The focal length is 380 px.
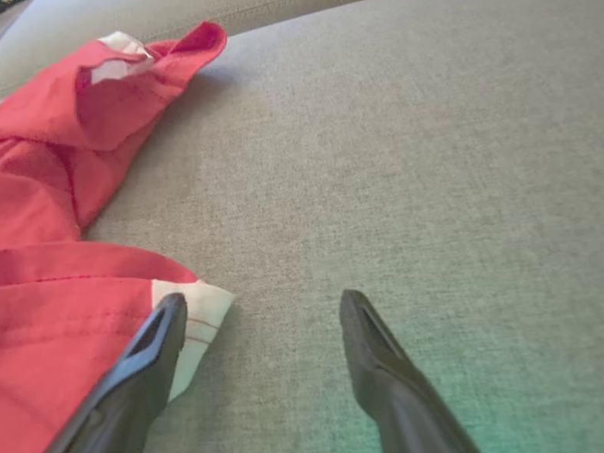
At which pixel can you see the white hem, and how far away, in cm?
[202,312], 11.4 cm

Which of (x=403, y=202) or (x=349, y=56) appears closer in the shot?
(x=403, y=202)

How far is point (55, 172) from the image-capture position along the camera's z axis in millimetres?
155

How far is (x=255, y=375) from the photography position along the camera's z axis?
0.111 meters

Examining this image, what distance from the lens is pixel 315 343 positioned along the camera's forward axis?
0.115 meters

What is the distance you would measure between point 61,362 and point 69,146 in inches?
3.95

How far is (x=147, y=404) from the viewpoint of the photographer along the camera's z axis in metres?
0.073

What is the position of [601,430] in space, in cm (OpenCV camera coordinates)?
(7.3, 5.0, 9.3)

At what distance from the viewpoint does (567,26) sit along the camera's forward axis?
21.9cm

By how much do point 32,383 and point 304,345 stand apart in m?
0.081

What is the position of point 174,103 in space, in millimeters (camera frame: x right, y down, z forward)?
(-75, -72, 225)

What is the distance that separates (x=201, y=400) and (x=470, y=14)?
25.9cm

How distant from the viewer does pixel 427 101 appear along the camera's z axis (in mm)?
186

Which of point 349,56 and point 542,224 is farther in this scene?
point 349,56

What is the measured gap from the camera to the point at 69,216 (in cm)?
15.1

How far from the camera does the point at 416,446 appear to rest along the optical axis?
6.5cm

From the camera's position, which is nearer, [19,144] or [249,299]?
[249,299]

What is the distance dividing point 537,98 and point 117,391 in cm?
19.3
